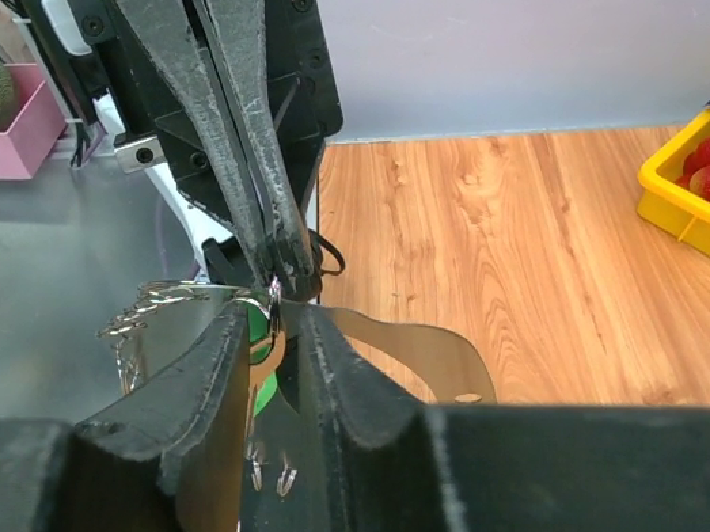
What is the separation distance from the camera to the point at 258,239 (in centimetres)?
13.2

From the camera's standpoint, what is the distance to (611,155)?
26.75 inches

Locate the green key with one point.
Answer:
[258, 334]

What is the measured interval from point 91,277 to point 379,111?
39.5cm

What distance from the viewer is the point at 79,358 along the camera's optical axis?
1.756ft

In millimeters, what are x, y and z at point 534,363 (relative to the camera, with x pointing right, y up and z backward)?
(155, -85, -540)

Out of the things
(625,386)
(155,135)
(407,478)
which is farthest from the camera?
(625,386)

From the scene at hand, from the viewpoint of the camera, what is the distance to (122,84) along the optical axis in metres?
0.181

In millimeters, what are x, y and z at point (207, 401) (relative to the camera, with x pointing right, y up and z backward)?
(-22, -20, -84)

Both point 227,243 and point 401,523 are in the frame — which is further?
point 227,243

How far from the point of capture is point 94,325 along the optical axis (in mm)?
556

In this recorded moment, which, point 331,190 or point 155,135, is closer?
point 155,135

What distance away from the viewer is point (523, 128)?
0.762 metres

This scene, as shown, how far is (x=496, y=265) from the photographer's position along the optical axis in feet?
1.967

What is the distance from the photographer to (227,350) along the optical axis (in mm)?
107

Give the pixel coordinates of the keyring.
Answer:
[425, 352]

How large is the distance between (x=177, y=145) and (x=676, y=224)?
21.77 inches

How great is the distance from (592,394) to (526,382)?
53 millimetres

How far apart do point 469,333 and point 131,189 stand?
411mm
